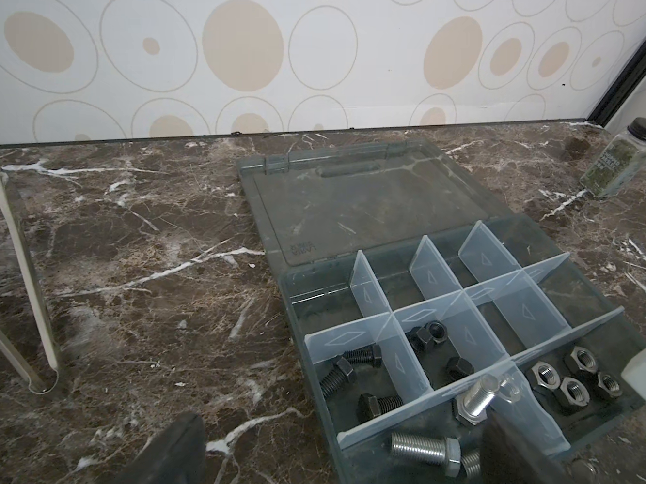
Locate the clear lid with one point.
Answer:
(363,197)

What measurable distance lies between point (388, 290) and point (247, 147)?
279 mm

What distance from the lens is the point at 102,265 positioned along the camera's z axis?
328mm

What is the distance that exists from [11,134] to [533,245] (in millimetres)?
661

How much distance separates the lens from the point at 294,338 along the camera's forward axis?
0.841ft

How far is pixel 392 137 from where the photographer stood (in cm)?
52.7

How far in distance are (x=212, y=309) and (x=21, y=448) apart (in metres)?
0.148

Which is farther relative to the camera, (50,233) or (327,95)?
(327,95)

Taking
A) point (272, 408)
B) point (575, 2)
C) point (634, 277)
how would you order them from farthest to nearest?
point (575, 2)
point (634, 277)
point (272, 408)

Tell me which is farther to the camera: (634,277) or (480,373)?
(634,277)

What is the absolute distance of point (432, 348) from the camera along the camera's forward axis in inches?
11.90

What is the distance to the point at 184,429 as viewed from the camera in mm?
86

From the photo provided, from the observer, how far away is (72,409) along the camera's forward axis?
9.83 inches

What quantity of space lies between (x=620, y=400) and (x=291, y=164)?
1.399 feet

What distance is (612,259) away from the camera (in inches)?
16.10

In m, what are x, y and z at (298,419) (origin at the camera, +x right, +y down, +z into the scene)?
(-0.019, 0.131, 0.258)

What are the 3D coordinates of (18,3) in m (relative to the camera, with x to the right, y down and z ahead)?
(-0.316, -0.232, 0.362)

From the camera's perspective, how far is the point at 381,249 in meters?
0.315
